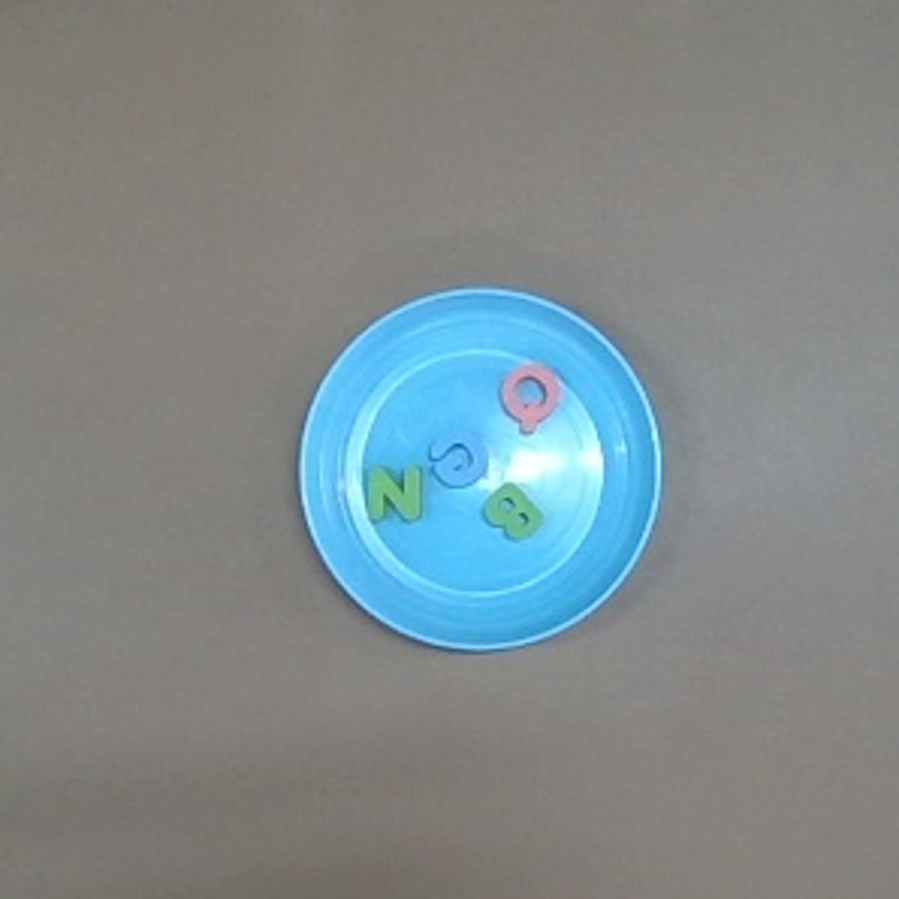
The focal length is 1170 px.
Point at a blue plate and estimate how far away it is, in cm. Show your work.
Location: (481, 435)
Edge pixels: (481, 291), (481, 650)
Span in the image = 650 - 291 = 359 px
Actual span ≈ 19.8 cm
Distance from the camera = focal length · actual span / span in the image = 1170 · 19.8 / 359 = 64.5 cm
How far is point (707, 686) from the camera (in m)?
0.657
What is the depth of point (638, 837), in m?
0.659
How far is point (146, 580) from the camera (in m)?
0.671
